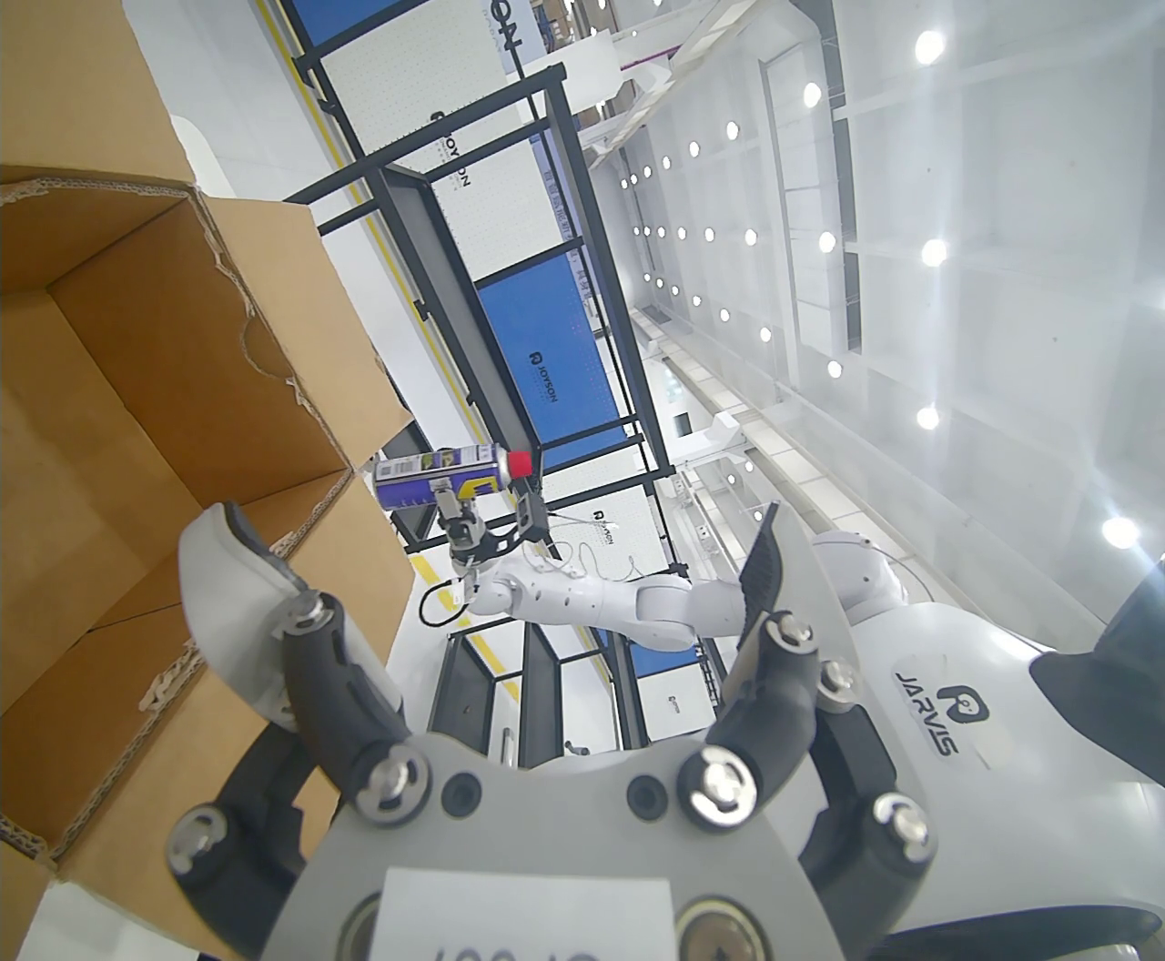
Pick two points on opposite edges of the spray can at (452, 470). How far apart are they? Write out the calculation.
True size ~ 5.8 cm
Endpoints: (449, 448), (456, 495)
Size in the image = sqrt((456 - 449)**2 + (495 - 448)**2) = 48 px
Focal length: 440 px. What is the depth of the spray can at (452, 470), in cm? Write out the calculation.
Distance from the camera = focal length * true size / size in the image = 440 * 5.8 / 48 = 53.2 cm
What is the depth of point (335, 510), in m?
0.328
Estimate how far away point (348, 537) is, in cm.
33.4
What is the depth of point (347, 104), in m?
2.300
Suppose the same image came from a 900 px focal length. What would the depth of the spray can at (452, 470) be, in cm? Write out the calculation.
Distance from the camera = focal length * true size / size in the image = 900 * 5.8 / 48 = 108.8 cm
